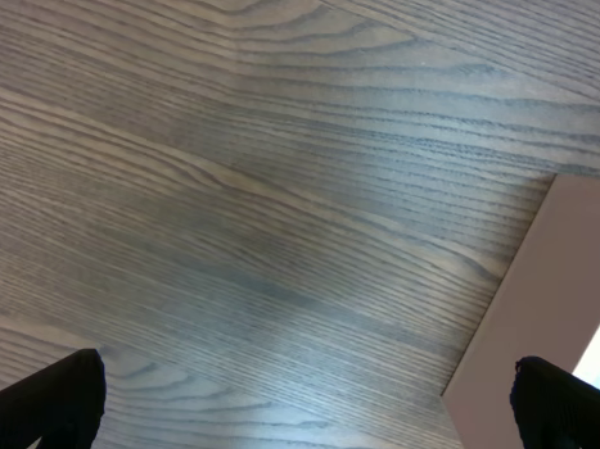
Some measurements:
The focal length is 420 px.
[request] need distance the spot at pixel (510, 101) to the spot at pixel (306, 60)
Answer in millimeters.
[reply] 138 mm
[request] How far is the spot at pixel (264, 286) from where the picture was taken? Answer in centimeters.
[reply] 30.6 cm
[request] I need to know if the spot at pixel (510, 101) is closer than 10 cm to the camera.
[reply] No
